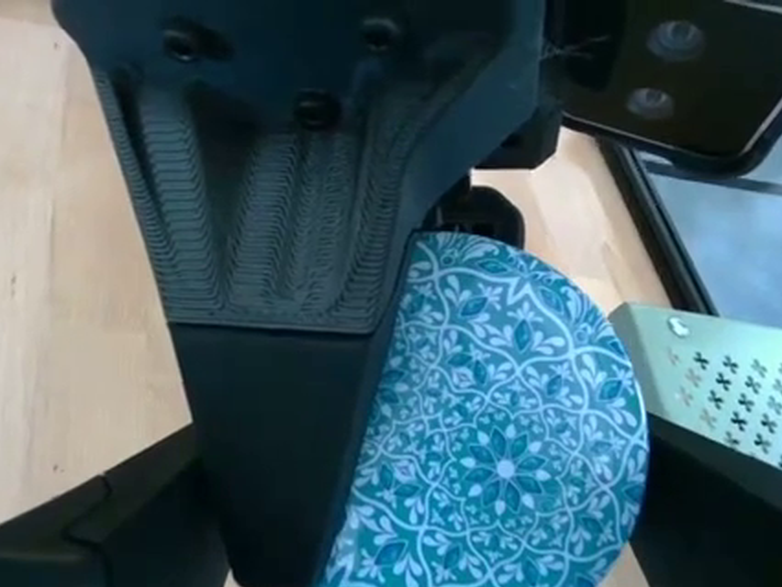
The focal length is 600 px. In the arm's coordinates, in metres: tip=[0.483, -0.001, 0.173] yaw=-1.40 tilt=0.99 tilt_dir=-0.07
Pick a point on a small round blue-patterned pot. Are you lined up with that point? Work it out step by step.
Small round blue-patterned pot: pixel (502, 476)
Going straight down, the gripper lands at: (436, 428)
Error right in the picture ~ -0.001 m
Error up in the picture ~ -0.016 m
Picture right, in the arm's axes = (cos(yaw), sin(yaw)) = (cos(-1.40), sin(-1.40)) = (0.170, -0.985)
Picture up, in the arm's axes = (-sin(yaw), cos(yaw)) = (0.985, 0.170)
Move = error right * picture right + error up * picture up = -0.001 * (0.170, -0.985) + (-0.016) * (0.985, 0.170) = (-0.016, -0.002) m
Goal = tip + move = (0.483, -0.001) + (-0.016, -0.002) = (0.467, -0.003) m
Distance to move = sqrt((-0.016)**2 + (-0.002)**2) = 0.016 m
Lined up (within 0.02 m)? 0.016 < 0.02, so yes
